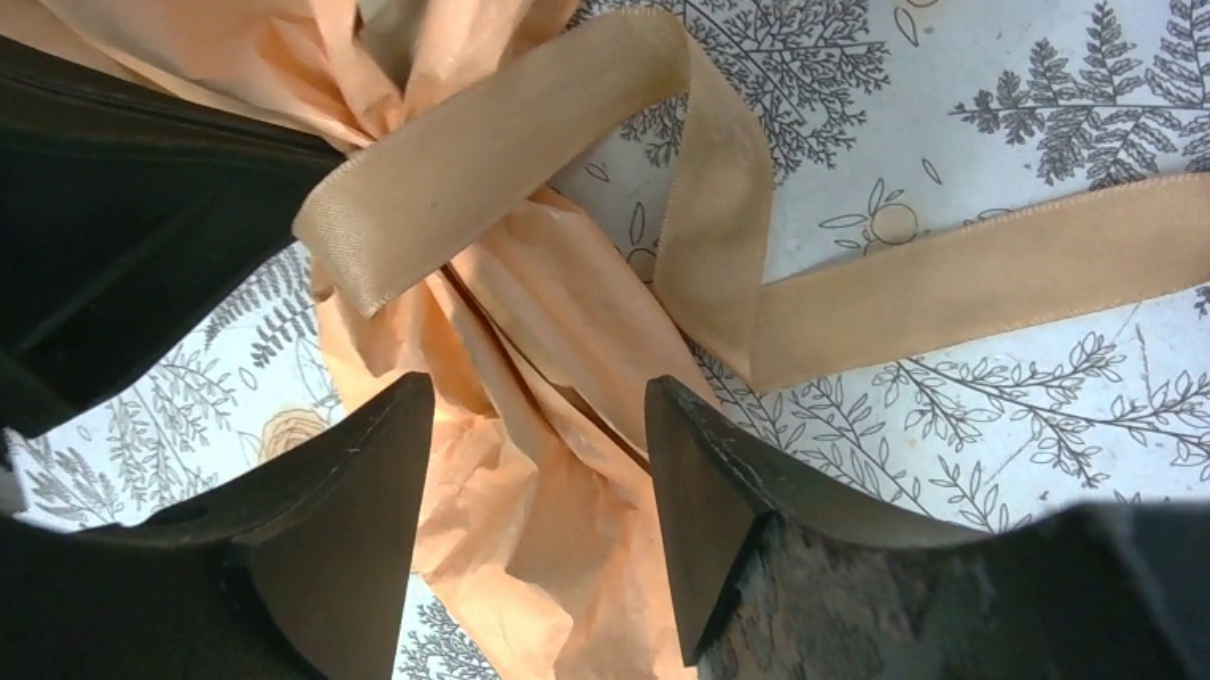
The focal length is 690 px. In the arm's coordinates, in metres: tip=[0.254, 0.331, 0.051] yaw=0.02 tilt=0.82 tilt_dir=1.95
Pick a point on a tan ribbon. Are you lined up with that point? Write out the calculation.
Tan ribbon: pixel (1085, 254)
Where the gripper would land, going straight down: (559, 376)
Error right in the image ≈ 0.111 m
Error up in the image ≈ 0.029 m
Image right, in the arm's axes = (cos(yaw), sin(yaw)) = (cos(0.02), sin(0.02)) = (1.000, 0.020)
Image up, in the arm's axes = (-sin(yaw), cos(yaw)) = (-0.020, 1.000)
Move = error right · image right + error up · image up = 0.111 · (1.000, 0.020) + 0.029 · (-0.020, 1.000) = (0.110, 0.031) m
Goal = tip + move = (0.254, 0.331) + (0.110, 0.031) = (0.364, 0.362) m
Distance to move = √(0.110² + 0.031²) = 0.114 m
Lined up (within 0.02 m)? 0.114 ≥ 0.02, so no
